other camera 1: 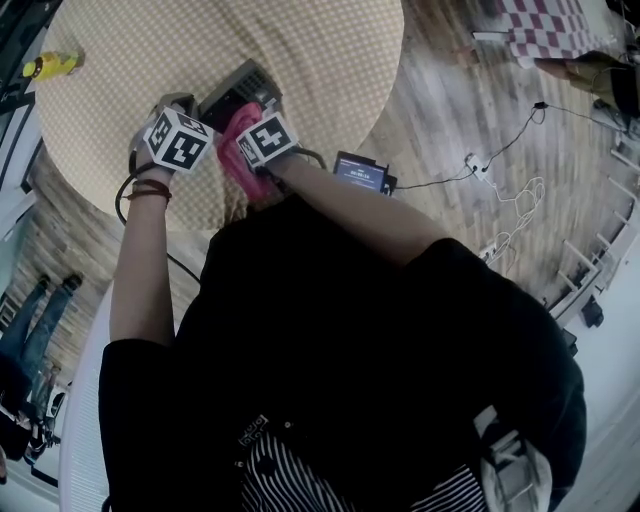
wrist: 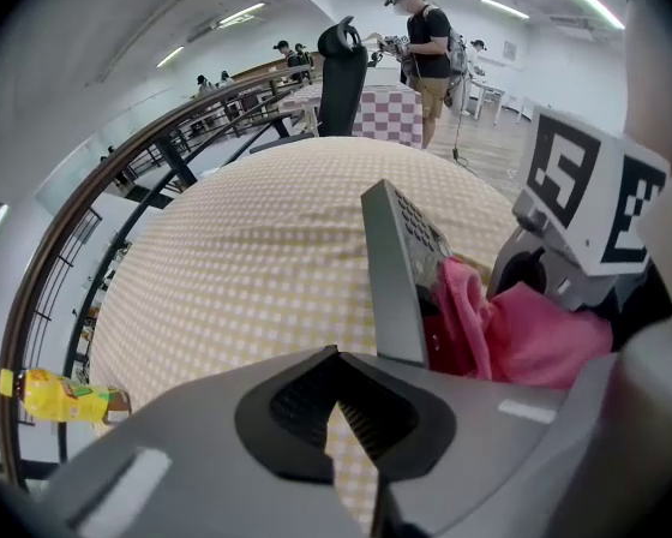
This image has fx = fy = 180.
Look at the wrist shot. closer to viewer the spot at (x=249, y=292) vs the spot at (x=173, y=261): the spot at (x=249, y=292)
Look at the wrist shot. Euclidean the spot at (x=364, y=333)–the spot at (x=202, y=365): 0.218 meters
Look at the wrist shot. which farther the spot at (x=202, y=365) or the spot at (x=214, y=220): the spot at (x=214, y=220)
